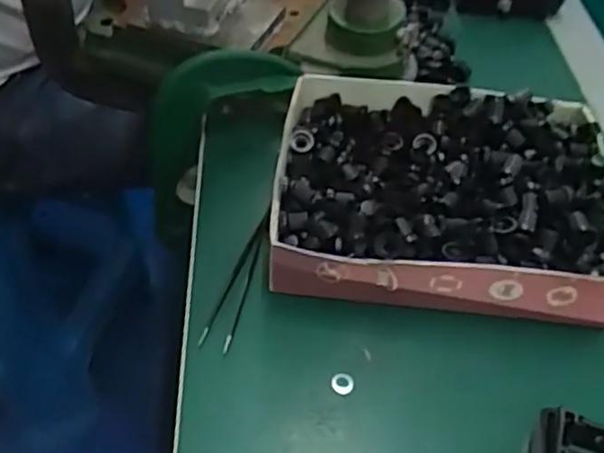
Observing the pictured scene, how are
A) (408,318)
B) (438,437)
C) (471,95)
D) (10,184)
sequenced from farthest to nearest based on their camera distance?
(10,184) > (471,95) > (408,318) > (438,437)

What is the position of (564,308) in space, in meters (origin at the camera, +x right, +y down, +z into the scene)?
(0.145, 0.046, 0.394)

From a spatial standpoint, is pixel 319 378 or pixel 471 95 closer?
pixel 319 378

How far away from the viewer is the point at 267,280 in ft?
1.361

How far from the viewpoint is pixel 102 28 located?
54.7 cm

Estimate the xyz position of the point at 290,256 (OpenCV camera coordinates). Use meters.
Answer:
(-0.006, 0.017, 0.390)

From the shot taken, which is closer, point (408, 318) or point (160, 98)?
point (408, 318)

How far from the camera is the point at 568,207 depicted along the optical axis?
399mm

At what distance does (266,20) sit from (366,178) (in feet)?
0.481

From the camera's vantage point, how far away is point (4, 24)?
654 millimetres

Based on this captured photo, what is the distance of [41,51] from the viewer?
0.572m

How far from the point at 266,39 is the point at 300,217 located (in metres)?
0.168

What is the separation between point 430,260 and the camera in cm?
38.1

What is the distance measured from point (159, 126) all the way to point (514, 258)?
0.276 metres

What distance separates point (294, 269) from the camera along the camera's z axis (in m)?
0.398

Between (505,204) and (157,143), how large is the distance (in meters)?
0.268

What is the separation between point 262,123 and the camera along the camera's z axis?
0.509m

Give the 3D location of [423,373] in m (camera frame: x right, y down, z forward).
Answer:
(0.066, 0.079, 0.381)

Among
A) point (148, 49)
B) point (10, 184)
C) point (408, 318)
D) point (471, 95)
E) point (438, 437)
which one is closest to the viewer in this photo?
point (438, 437)

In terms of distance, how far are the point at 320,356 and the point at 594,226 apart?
164 millimetres

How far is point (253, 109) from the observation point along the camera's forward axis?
505 mm

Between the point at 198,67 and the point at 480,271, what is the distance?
0.751ft

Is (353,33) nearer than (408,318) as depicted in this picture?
No
